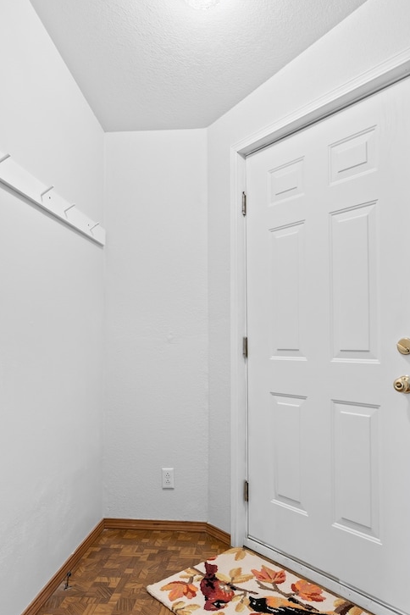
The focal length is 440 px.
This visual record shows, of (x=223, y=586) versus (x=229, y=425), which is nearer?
(x=223, y=586)

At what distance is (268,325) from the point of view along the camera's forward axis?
84.2 inches

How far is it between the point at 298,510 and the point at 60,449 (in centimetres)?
112

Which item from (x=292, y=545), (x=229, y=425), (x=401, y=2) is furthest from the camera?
(x=229, y=425)

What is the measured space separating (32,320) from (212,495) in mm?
1386

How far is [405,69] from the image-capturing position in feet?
5.27

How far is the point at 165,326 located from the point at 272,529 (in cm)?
122

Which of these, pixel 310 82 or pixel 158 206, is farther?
pixel 158 206

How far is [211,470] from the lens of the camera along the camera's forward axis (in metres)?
2.40

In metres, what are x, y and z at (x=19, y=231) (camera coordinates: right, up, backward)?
(-0.68, 0.27, -1.67)

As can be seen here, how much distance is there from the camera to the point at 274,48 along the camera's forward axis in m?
2.01

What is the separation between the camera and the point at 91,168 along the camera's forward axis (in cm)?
248

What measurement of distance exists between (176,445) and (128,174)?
1612 millimetres

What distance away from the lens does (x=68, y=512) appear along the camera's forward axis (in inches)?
78.5

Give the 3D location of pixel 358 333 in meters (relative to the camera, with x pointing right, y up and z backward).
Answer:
(0.62, -0.11, -1.73)

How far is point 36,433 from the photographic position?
1.72 m

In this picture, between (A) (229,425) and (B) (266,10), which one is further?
(A) (229,425)

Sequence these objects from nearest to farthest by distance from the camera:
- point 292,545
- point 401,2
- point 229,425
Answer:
point 401,2, point 292,545, point 229,425

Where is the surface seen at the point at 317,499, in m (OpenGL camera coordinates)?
(0.49, -0.84, -1.84)

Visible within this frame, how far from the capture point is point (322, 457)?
1.83 metres

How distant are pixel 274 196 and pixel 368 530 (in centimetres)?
154

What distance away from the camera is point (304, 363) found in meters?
1.95

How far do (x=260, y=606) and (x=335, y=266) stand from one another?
1.41m
